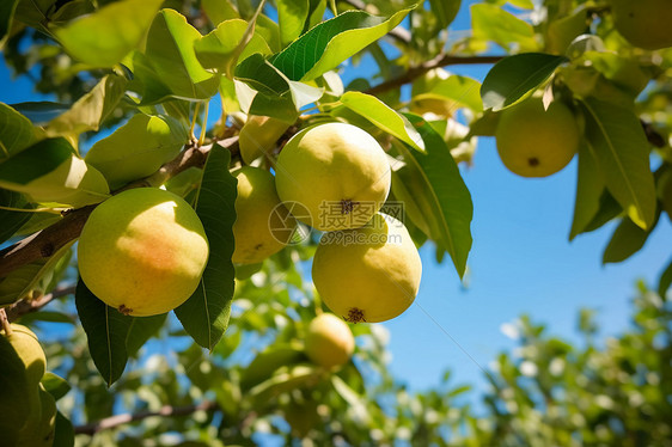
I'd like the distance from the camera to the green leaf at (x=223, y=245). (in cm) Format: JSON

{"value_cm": 42.0}

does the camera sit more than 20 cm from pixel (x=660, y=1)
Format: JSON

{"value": true}

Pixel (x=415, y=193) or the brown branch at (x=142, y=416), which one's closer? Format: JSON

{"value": "pixel (x=415, y=193)"}

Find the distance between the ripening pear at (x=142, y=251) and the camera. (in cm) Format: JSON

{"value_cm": 36.8}

